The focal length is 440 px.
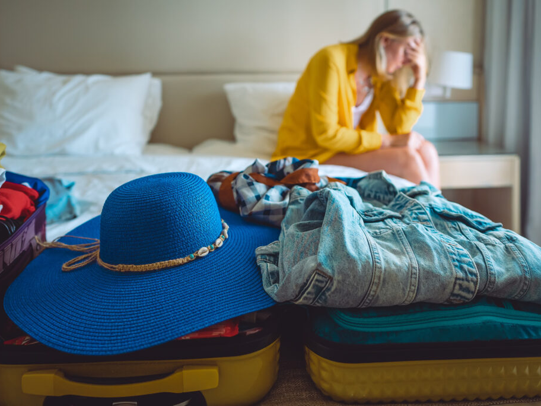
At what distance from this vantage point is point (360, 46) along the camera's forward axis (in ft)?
6.47

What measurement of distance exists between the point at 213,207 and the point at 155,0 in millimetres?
1954

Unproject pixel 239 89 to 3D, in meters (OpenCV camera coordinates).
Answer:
(-0.16, -0.58, 2.26)

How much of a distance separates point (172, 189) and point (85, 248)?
0.86 ft

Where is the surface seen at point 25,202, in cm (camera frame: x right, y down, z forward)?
(-51, 0, 92)

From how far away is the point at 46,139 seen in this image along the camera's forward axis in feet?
6.31

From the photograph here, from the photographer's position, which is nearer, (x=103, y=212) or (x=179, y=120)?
(x=103, y=212)

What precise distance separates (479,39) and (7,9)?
2553 millimetres

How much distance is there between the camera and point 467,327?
63cm

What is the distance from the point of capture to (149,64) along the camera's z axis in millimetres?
2409

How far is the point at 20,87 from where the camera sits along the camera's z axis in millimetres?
2030

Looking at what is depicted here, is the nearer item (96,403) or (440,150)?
(96,403)

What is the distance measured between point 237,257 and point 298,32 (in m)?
1.93

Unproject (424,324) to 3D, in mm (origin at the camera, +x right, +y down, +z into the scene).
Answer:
(221, 174, 631)

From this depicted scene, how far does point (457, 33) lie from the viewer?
2.44 m

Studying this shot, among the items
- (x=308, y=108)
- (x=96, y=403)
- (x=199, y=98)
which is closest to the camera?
(x=96, y=403)

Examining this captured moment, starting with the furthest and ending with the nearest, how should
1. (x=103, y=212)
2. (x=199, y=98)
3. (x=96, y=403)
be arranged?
(x=199, y=98) → (x=103, y=212) → (x=96, y=403)

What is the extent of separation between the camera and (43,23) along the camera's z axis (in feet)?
7.70

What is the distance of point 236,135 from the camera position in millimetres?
2251

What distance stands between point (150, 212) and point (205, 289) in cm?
16

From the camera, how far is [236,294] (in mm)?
675

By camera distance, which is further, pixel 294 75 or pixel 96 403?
pixel 294 75

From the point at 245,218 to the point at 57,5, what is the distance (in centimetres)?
202
